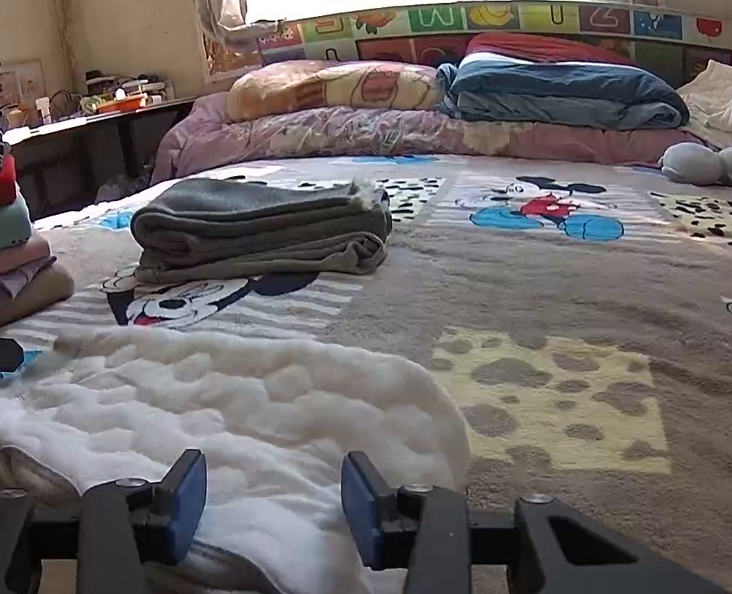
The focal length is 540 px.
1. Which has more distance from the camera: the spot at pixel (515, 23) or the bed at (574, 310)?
the spot at pixel (515, 23)
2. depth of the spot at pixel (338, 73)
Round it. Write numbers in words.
one hundred thirty-four centimetres
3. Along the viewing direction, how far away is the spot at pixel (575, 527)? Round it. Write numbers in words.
eight centimetres
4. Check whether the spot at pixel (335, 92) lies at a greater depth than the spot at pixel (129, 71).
no
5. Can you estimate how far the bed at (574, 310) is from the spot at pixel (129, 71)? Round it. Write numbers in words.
two hundred nine centimetres
